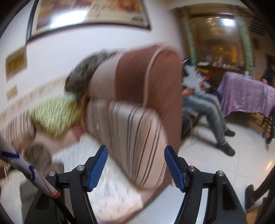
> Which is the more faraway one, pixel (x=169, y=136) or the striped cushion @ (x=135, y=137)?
pixel (x=169, y=136)
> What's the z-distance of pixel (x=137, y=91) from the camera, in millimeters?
300
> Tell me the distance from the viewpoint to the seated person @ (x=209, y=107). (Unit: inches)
31.1
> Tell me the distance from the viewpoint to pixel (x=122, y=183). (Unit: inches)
16.3
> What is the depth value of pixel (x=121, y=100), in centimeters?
37.2
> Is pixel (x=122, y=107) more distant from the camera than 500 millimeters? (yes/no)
No
